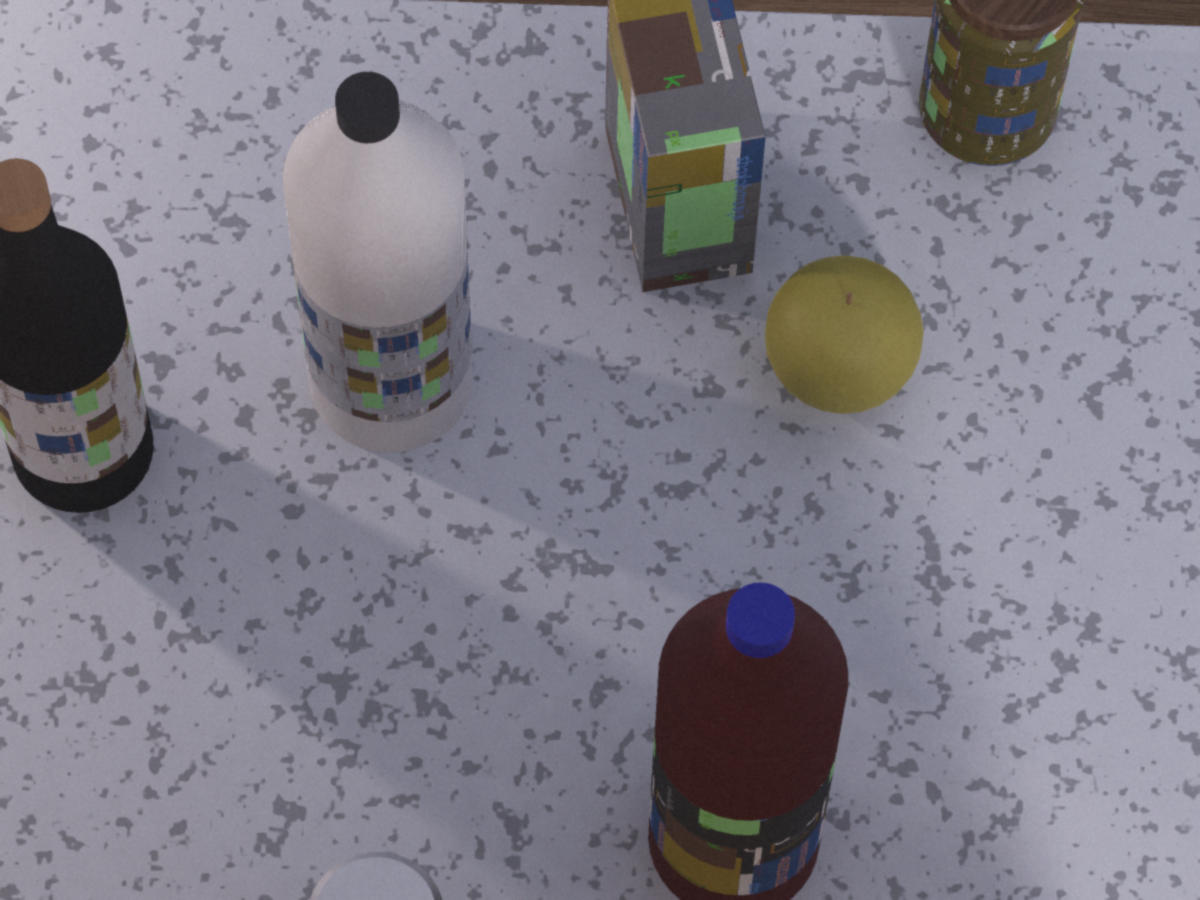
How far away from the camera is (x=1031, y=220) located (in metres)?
2.281

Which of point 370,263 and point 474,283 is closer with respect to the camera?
point 370,263

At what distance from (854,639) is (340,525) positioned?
277 millimetres

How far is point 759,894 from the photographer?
2087 mm

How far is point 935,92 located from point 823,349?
17.5 cm

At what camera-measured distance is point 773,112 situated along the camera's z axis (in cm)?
230.7

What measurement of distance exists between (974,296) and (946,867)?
12.78 inches

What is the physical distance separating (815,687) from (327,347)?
36.6 centimetres

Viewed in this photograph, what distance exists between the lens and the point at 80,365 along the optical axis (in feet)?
6.722

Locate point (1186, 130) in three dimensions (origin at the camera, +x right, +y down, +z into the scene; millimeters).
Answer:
(323, -176, 2304)

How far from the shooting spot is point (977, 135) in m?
2.258

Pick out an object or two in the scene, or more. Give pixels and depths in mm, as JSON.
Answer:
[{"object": "box", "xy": [683, 138], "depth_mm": 2121}]

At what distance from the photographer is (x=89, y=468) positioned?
2157mm

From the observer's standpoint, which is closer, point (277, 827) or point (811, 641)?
point (811, 641)

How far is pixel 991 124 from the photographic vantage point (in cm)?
224.4

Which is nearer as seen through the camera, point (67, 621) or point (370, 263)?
point (370, 263)

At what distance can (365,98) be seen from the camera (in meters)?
1.955

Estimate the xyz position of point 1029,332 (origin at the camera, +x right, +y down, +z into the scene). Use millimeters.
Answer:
(232, -63, 2254)
